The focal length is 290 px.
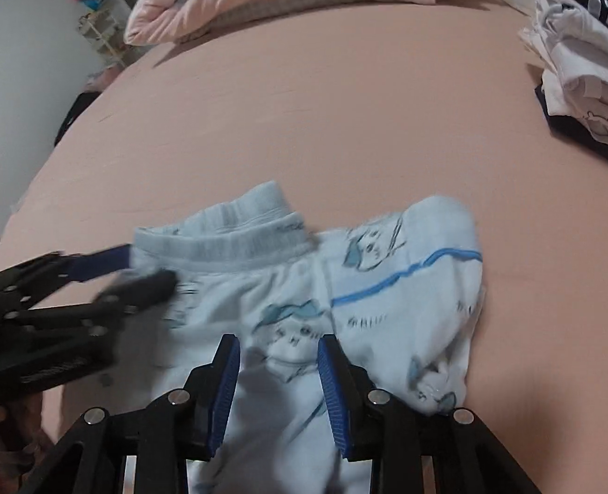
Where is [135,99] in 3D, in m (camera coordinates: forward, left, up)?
(0.554, 0.405, 0.374)

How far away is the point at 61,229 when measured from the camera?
0.352 metres

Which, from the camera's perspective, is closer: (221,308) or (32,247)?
(221,308)

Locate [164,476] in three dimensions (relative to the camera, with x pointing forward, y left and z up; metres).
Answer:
(0.042, 0.029, -0.049)

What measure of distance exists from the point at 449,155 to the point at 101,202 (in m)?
0.414

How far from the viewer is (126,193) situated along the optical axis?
306 millimetres

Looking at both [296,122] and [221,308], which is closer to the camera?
[221,308]

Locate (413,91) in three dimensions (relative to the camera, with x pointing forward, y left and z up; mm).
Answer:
(231, -106, 148)

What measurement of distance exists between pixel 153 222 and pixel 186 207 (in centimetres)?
4.2

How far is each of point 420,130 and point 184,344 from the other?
0.225 meters

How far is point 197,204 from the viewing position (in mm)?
241

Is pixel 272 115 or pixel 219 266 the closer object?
pixel 219 266

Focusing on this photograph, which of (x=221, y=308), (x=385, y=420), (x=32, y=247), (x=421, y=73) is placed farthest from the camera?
(x=32, y=247)

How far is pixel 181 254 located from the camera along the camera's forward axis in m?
0.159

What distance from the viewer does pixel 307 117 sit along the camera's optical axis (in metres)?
0.254

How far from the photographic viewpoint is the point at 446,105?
21.0 cm

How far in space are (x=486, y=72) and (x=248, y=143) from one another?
0.883 ft

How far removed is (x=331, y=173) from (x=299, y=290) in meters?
0.102

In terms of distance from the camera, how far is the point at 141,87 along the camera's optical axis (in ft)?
1.973

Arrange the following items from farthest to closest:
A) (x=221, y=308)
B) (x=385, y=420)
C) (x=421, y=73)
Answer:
(x=421, y=73), (x=221, y=308), (x=385, y=420)

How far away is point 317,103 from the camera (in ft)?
0.857

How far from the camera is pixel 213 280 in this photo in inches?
6.06

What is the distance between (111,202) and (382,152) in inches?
12.93
